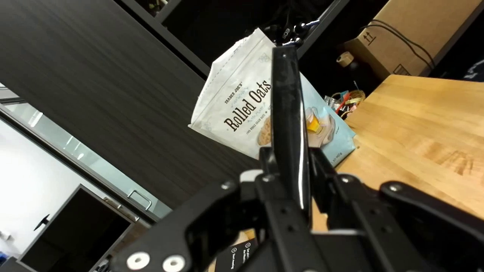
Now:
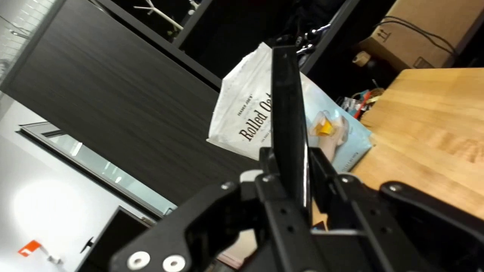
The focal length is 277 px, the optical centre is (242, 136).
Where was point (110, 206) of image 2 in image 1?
[69, 184]
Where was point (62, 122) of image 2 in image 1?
[24, 90]
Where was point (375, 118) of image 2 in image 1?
[359, 119]
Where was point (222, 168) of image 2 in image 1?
[196, 155]
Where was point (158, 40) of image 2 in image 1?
[140, 12]
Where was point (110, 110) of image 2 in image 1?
[80, 83]
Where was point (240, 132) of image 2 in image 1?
[225, 121]
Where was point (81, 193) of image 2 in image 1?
[38, 168]
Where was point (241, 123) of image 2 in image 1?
[228, 111]
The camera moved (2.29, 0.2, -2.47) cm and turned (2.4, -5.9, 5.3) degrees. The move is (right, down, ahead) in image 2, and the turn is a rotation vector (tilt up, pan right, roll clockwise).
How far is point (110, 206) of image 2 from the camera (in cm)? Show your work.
In image 1: (69, 184)
Lens distortion: small
Without the rotation = (69, 184) rotated by (-2.4, 5.9, -5.3) degrees = (110, 207)
Shift in y = 207 - 206 = 1 px, too small to triangulate
Depth by eye ≈ 355.2 cm
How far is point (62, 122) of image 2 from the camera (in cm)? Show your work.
In image 1: (24, 90)
Lens distortion: small
Without the rotation = (24, 90) rotated by (-2.4, 5.9, -5.3) degrees = (65, 122)
Shift in x = 65 - 62 = 3 px, too small to triangulate
Depth by eye ≈ 87.5 cm
